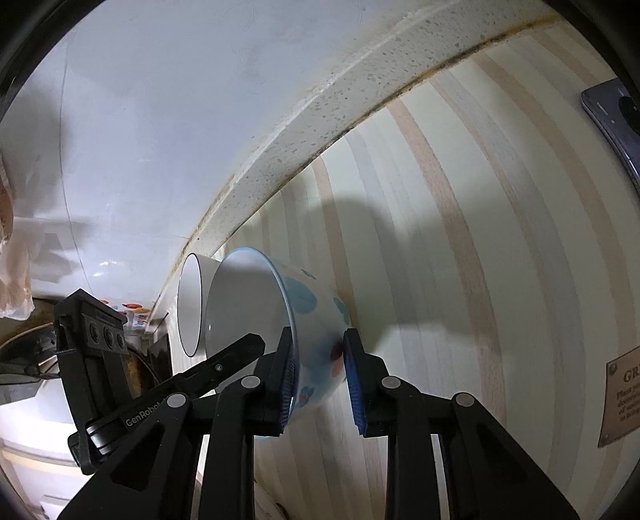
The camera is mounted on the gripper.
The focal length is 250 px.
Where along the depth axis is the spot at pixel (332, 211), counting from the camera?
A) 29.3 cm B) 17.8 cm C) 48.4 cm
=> B) 17.8 cm
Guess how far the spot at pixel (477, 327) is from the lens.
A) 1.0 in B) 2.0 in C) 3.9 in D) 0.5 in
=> C) 3.9 in
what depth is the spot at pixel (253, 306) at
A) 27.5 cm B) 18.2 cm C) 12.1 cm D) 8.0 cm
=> B) 18.2 cm
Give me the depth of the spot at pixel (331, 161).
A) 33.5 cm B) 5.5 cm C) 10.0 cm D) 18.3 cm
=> D) 18.3 cm
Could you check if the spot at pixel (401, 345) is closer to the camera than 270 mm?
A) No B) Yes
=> B) Yes
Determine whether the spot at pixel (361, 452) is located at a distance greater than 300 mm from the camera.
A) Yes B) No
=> B) No
